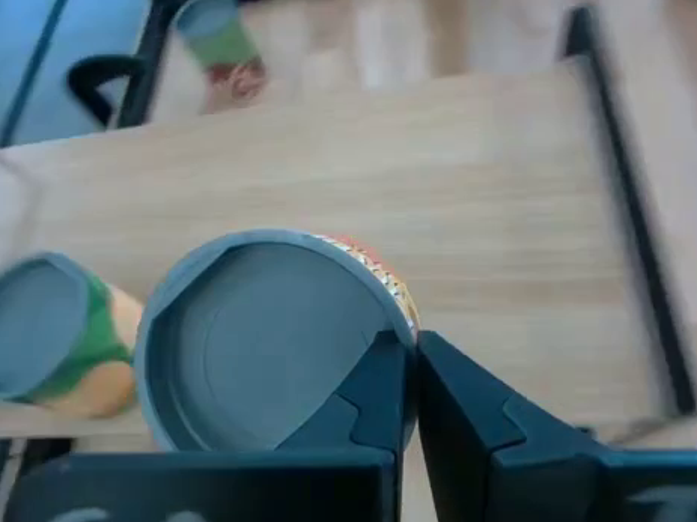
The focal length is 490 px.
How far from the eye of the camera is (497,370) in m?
0.196

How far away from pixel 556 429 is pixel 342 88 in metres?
0.457

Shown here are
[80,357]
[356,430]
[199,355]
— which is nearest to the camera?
[356,430]

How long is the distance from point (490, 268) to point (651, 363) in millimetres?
74

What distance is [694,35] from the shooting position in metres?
0.404

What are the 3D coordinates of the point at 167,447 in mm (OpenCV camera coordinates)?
(-43, 45, 116)

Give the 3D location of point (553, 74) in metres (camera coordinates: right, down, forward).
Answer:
(0.110, -0.100, 0.258)

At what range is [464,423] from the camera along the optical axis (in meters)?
0.068

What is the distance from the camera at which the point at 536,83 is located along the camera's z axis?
0.856 feet

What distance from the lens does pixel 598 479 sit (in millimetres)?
37

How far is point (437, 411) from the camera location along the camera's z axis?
0.083 m

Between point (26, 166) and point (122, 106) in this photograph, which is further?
point (122, 106)

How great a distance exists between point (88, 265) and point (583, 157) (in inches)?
11.19

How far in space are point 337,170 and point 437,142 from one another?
0.187ft

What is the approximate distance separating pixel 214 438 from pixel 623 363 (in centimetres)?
15.4

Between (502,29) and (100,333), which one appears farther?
(502,29)

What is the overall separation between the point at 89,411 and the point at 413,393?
18.1 cm

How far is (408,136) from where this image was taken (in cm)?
27.2

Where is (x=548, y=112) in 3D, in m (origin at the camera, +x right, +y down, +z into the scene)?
(0.104, -0.077, 0.250)

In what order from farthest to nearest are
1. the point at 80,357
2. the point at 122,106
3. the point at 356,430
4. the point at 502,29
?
the point at 122,106 > the point at 502,29 > the point at 80,357 > the point at 356,430

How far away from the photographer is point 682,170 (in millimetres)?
359

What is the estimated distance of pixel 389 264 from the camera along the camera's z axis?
0.240 m

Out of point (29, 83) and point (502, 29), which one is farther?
point (29, 83)
